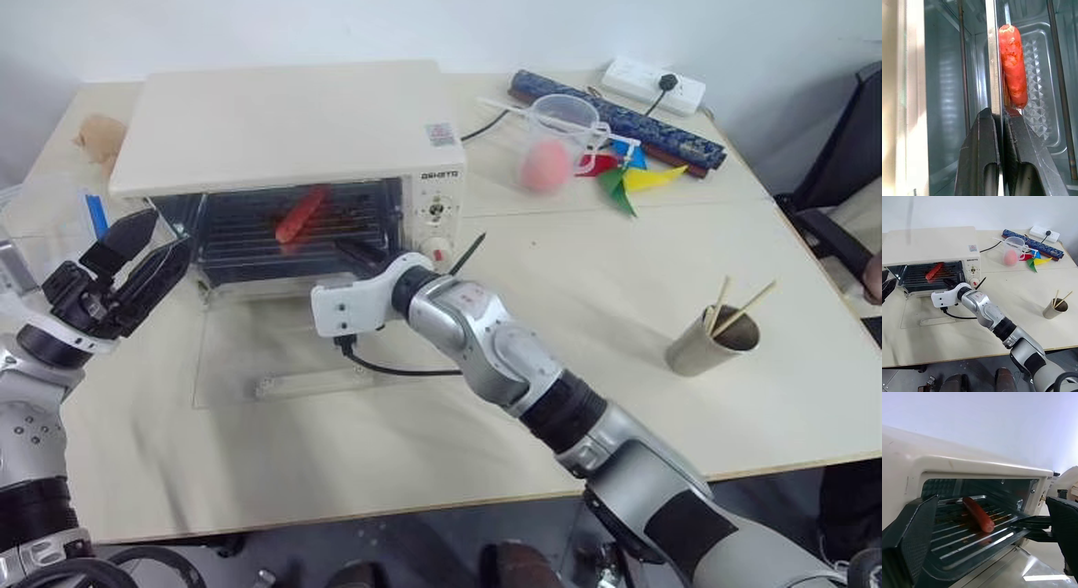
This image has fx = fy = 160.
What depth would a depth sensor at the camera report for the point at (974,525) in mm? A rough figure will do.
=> 239
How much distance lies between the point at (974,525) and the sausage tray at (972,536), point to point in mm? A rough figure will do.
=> 29
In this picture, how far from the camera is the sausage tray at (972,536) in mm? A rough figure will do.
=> 212
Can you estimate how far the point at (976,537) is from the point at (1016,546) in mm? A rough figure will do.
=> 185
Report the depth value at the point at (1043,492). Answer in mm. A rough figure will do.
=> 347
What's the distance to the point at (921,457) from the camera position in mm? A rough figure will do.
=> 90
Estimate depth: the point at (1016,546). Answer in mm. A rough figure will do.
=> 360
